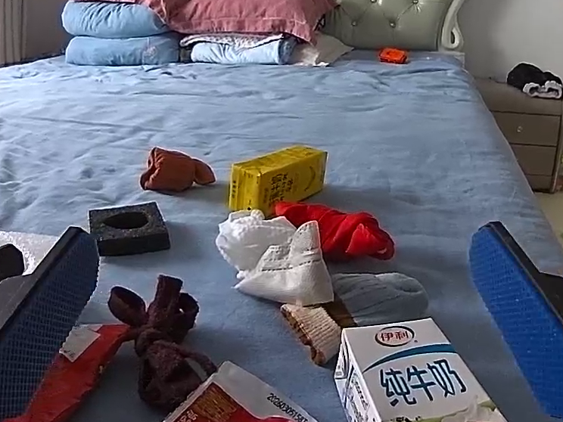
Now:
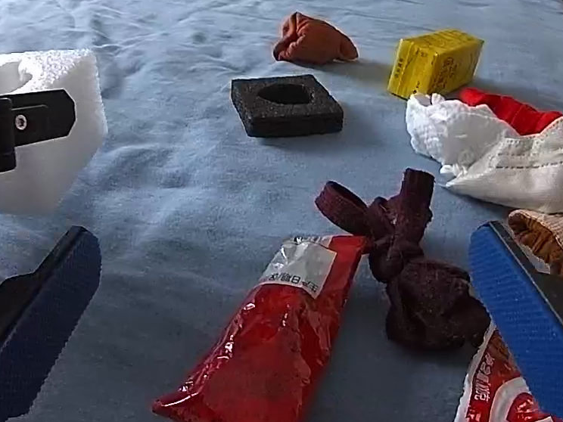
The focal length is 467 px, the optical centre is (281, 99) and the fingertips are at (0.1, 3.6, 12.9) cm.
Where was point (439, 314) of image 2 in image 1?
[162, 380]
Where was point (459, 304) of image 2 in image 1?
[177, 373]
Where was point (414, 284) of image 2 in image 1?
[152, 359]
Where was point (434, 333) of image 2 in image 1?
[164, 393]
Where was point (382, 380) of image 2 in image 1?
out of view
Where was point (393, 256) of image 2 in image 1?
[142, 339]
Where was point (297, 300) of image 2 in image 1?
[61, 362]
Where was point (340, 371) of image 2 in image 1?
[97, 413]
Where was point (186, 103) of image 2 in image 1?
[56, 230]
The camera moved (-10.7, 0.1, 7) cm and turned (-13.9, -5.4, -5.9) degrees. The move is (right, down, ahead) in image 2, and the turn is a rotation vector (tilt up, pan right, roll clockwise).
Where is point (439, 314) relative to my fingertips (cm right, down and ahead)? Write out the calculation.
Match in image 1: (162, 380)
Lens distortion: too large to triangulate
Depth ≈ 15.0 cm
Right of the camera ≈ 5.8 cm
Down from the camera ≈ 7.8 cm
Offset = (right, down, depth) − fingertips = (5.8, 7.8, 15.0) − (0.1, 3.6, 12.9) = (5.7, 4.2, 2.1) cm
If I closed now, would that point be between the fingertips? no
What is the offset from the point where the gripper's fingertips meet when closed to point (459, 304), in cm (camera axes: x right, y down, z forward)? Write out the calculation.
Match in image 1: (177, 373)
Lens distortion: too large to triangulate
Depth ≈ 15.0 cm
Right of the camera ≈ 6.5 cm
Down from the camera ≈ 7.5 cm
Offset = (right, down, depth) − fingertips = (6.5, 7.5, 15.0) − (0.1, 3.6, 12.9) = (6.4, 3.9, 2.1) cm
If I closed now, would that point be between the fingertips? no
